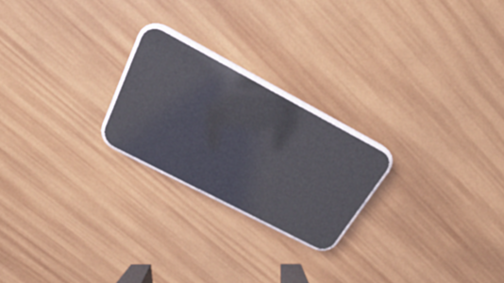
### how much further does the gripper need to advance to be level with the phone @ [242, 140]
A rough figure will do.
3 inches

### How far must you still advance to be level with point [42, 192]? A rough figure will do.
4 inches

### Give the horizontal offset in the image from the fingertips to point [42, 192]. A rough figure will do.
Left: 5 inches

